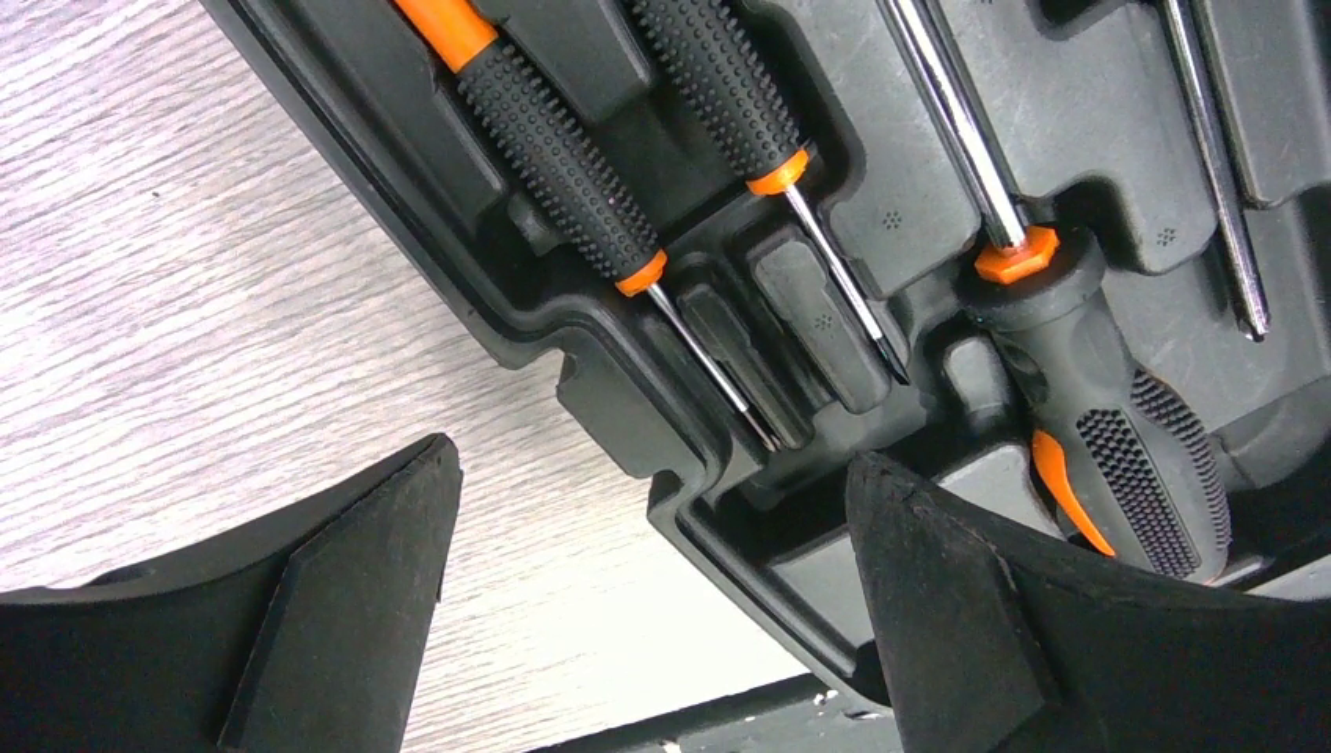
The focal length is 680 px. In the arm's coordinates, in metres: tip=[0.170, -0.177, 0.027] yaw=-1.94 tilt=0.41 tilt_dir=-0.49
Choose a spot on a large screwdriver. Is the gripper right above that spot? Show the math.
Large screwdriver: pixel (542, 141)
Going straight down, the gripper lands at: (651, 461)
Error right in the picture ≈ -0.017 m
Error up in the picture ≈ 0.069 m
Picture right, in the arm's axes = (cos(yaw), sin(yaw)) = (cos(-1.94), sin(-1.94)) = (-0.361, -0.933)
Picture up, in the arm's axes = (-sin(yaw), cos(yaw)) = (0.933, -0.361)
Move = error right × picture right + error up × picture up = -0.017 × (-0.361, -0.933) + 0.069 × (0.933, -0.361) = (0.071, -0.009) m
New position = tip + move = (0.170, -0.177) + (0.071, -0.009) = (0.241, -0.186) m
Length of the move = √(0.071² + (-0.009)²) = 0.072 m
Lined up (within 0.02 m)? 0.072 ≥ 0.02, so no
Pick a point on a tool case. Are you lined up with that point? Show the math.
Tool case: pixel (1069, 63)
Going straight down, the gripper lands at: (651, 461)
Error right in the picture ≈ 0.067 m
Error up in the picture ≈ 0.079 m
Picture right, in the arm's axes = (cos(yaw), sin(yaw)) = (cos(-1.94), sin(-1.94)) = (-0.361, -0.933)
Picture up, in the arm's axes = (-sin(yaw), cos(yaw)) = (0.933, -0.361)
Move = error right × picture right + error up × picture up = 0.067 × (-0.361, -0.933) + 0.079 × (0.933, -0.361) = (0.050, -0.091) m
New position = tip + move = (0.170, -0.177) + (0.050, -0.091) = (0.220, -0.268) m
Length of the move = √(0.050² + (-0.091)²) = 0.104 m
Lined up (within 0.02 m)? 0.104 ≥ 0.02, so no
